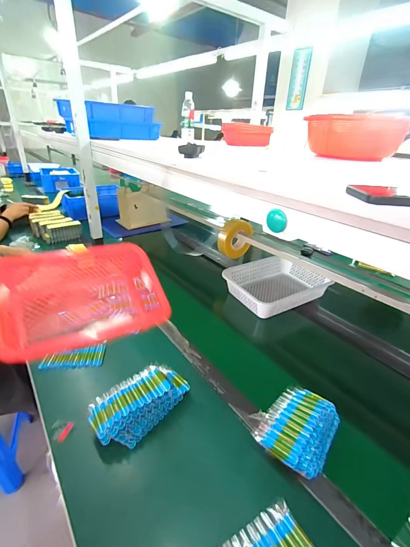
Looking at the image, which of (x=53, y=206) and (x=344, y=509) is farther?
(x=53, y=206)

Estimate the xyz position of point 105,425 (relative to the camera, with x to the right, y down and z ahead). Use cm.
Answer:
(-18.6, 28.5, 51.9)

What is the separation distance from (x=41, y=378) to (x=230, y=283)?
0.641 m

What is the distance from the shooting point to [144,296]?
0.472 m

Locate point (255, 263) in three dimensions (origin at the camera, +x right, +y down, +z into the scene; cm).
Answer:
(20.2, -4.0, 110.5)

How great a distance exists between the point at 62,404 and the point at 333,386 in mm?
771

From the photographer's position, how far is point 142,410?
1.797 ft

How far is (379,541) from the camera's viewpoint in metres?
0.434

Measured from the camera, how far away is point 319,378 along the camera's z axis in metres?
0.898

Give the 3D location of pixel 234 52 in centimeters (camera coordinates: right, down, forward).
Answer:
(18.3, -137.6, 172.7)

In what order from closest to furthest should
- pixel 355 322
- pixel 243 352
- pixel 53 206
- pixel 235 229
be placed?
1. pixel 243 352
2. pixel 235 229
3. pixel 53 206
4. pixel 355 322

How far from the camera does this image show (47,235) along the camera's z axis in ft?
4.554

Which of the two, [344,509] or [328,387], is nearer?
[344,509]

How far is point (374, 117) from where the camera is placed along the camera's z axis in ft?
2.862

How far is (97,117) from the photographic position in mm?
1316

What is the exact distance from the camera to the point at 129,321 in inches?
17.58

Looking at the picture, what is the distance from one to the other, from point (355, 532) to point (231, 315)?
2.171 ft

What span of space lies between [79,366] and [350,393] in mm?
787

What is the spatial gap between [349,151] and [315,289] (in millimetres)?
490

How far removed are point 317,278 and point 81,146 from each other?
103.9cm

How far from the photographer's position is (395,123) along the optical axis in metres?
0.867

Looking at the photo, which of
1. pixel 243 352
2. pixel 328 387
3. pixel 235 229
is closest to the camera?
pixel 243 352

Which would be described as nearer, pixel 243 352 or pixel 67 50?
pixel 243 352
